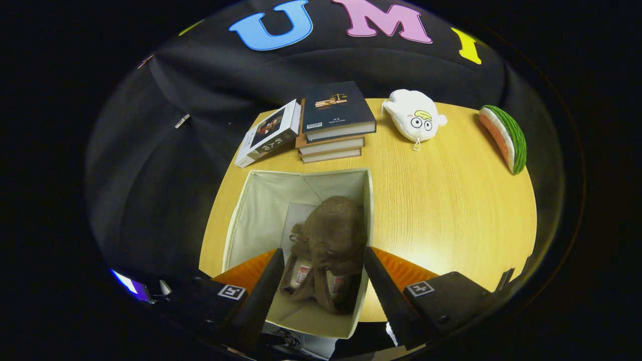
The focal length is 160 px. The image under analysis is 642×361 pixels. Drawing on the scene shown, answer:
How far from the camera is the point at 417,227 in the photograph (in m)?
0.309

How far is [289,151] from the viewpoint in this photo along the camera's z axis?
1.668ft

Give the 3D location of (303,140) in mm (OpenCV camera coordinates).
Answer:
(-56, -134, 392)

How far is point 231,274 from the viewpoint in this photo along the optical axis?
0.090 m

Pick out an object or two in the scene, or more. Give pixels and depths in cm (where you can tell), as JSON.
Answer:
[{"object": "open cream fabric storage box", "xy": [251, 210], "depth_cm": 26.2}, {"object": "white plush toy", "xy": [414, 118], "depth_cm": 34.6}, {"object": "watermelon-slice toy", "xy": [504, 138]}]

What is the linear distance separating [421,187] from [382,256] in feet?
0.961

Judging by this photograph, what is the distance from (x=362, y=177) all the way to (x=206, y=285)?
0.218 meters

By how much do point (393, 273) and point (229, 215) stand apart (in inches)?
19.91

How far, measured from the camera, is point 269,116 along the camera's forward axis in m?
0.517

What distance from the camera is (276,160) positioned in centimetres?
50.6

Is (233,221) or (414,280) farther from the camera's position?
(233,221)

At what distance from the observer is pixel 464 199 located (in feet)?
0.974

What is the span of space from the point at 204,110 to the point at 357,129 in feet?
2.886

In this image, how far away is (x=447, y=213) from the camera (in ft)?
0.981

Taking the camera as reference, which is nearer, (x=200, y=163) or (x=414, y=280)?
(x=414, y=280)

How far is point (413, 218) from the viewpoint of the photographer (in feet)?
1.056

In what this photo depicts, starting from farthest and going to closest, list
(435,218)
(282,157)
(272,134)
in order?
(282,157)
(272,134)
(435,218)

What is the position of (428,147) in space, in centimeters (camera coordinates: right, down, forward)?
(28.7, -12.7, 38.9)
